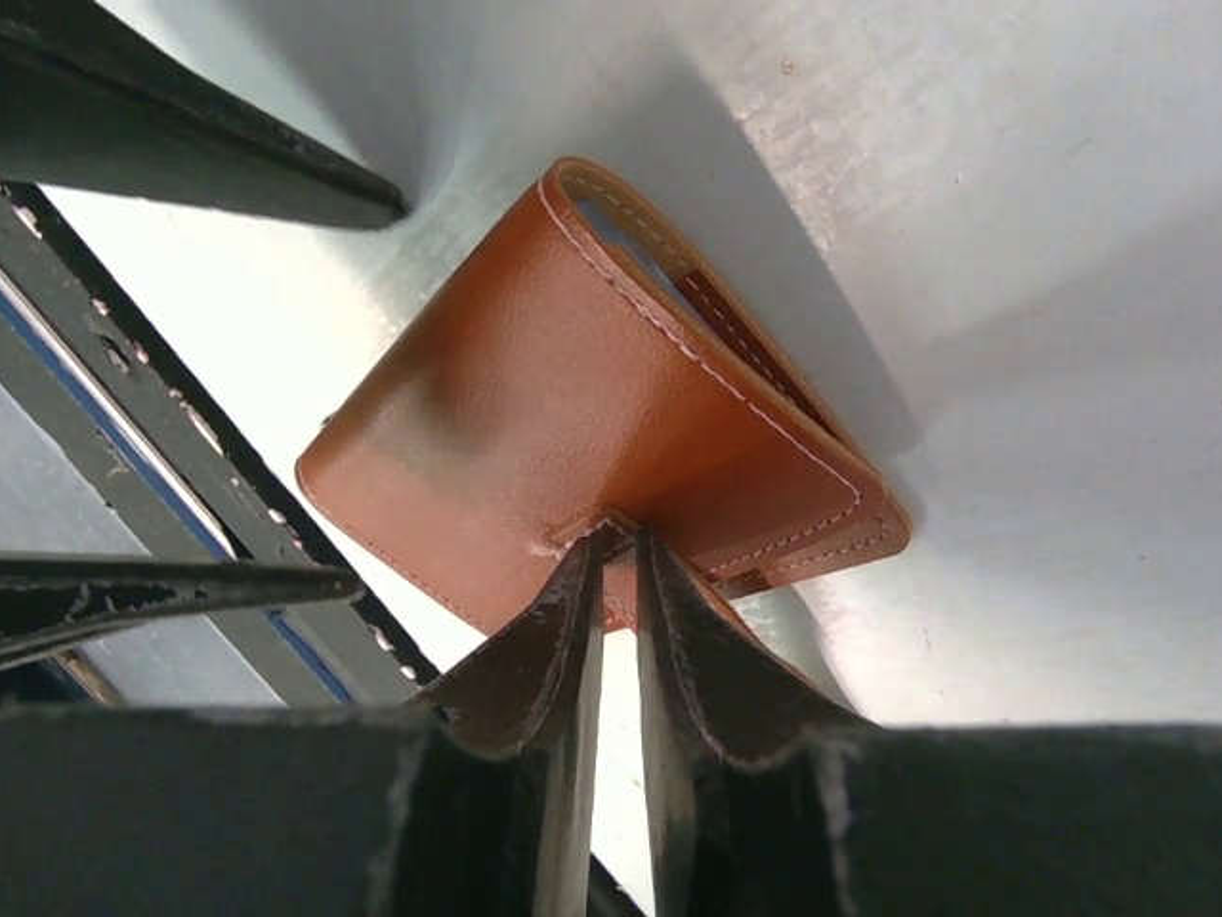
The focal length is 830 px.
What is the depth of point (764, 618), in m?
0.166
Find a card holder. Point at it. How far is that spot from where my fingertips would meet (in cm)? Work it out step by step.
Where the fingertips would meet: at (620, 552), depth ≈ 14.9 cm
Card holder: at (585, 400), depth ≈ 12.8 cm
Forward = object depth − fingertip depth = 12.8 − 14.9 = -2.1 cm
Right of the fingertips ≈ -0.5 cm
Down from the fingertips ≈ -2.6 cm
Straight-line distance = √(forward² + right² + down²) = √((-2.1)² + (-0.5)² + (-2.6)²) = 3.4 cm
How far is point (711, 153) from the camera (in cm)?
11.6
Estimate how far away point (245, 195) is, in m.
0.144
